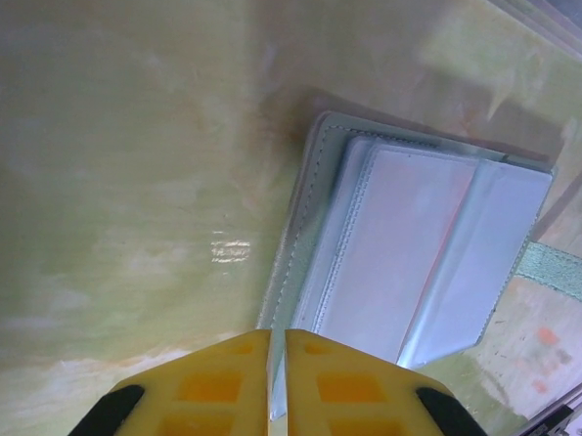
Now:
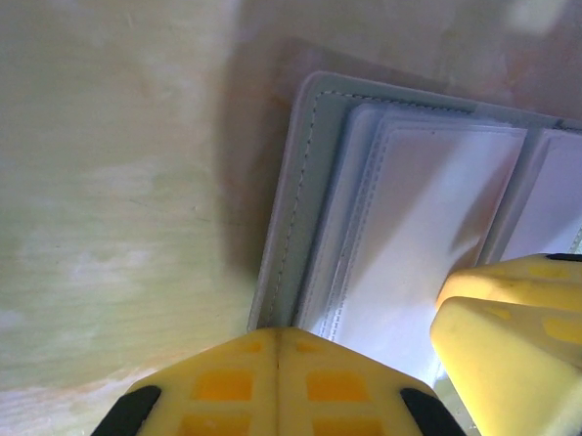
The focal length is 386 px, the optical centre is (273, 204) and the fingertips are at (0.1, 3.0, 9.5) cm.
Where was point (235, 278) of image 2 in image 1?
[251, 273]
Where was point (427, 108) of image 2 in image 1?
[404, 141]
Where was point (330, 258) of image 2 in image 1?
[327, 255]
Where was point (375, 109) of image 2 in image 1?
[366, 140]
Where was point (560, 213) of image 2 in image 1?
[506, 230]
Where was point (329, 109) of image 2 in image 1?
[333, 140]
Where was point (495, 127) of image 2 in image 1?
[454, 157]
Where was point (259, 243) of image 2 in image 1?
[272, 244]
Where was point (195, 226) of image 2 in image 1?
[224, 230]
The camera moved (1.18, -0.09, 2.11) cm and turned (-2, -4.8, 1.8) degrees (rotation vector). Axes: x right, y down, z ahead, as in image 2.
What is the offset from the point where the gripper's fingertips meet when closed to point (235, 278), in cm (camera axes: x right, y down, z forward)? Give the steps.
Match in image 1: (251, 273)
Lens distortion: small
Without the rotation = (251, 273) rotated by (2, 4.8, -1.8) degrees = (285, 259)
Disparity in x = 285 - 235 = 50 px
Pixels from centre = 285 - 273 = 12 px
Depth = (focal length * move right - pixels from centre * move ahead) / disparity = (386 * 1.18 - 12 * 2.11) / 50 = (455.48 - 25.32) / 50 = 430.16 / 50 = 8.6 cm
Right of the camera = (x - centre x) * depth / focal length = (235 - 273) * 8.6 / 386 = -0.8 cm
Down from the camera = (y - centre y) * depth / focal length = (278 - 204) * 8.6 / 386 = 1.6 cm
Offset = (right, down, depth) - fingertips = (-0.8, 1.6, 8.6) - (0.1, 3.0, 9.5) = (-0.9, -1.4, -0.9) cm
If I closed now, would that point be between the fingertips? maybe
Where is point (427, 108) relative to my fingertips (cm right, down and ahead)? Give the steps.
Match in image 1: (404, 141)
Lens distortion: small, but the shift is too small to rely on once the turn is undone
Depth by eye: about 9.5 cm
Right of the camera = (x - centre x) * depth / focal length = (427 - 273) * 9.5 / 386 = 3.8 cm
Down from the camera = (y - centre y) * depth / focal length = (108 - 204) * 9.5 / 386 = -2.4 cm
Offset = (right, down, depth) - fingertips = (3.8, -2.4, 9.5) - (0.1, 3.0, 9.5) = (3.7, -5.4, 0.0) cm
If I closed now, would that point be between the fingertips? no
